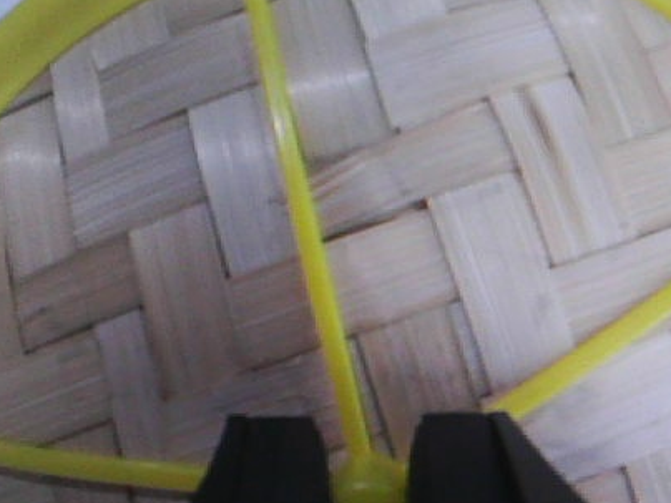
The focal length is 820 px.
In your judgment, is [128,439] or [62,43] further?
[62,43]

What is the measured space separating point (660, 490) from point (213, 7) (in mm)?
109

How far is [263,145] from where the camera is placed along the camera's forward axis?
135 millimetres

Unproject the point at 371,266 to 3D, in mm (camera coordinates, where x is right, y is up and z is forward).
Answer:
(6, -2, 128)

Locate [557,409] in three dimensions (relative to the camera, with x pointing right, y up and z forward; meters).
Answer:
(0.033, -0.024, 0.122)

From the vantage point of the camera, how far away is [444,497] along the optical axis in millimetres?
95

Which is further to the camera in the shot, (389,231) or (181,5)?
(181,5)

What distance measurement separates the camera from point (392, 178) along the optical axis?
13.1cm

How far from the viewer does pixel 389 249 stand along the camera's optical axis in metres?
0.128

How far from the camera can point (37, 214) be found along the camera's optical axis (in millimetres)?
142

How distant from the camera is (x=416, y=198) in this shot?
131 mm

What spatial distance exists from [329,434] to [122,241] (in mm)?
47

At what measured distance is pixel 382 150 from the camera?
0.133 meters

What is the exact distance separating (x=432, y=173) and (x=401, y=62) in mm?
22

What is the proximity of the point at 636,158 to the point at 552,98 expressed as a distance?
0.017m

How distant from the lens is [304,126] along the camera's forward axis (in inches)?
5.32

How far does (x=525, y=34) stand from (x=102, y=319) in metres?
0.087

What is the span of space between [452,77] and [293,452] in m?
0.070

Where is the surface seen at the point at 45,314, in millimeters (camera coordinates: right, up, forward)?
(-48, -10, 137)

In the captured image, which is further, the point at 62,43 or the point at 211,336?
the point at 62,43

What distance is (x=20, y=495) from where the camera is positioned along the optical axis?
0.433ft
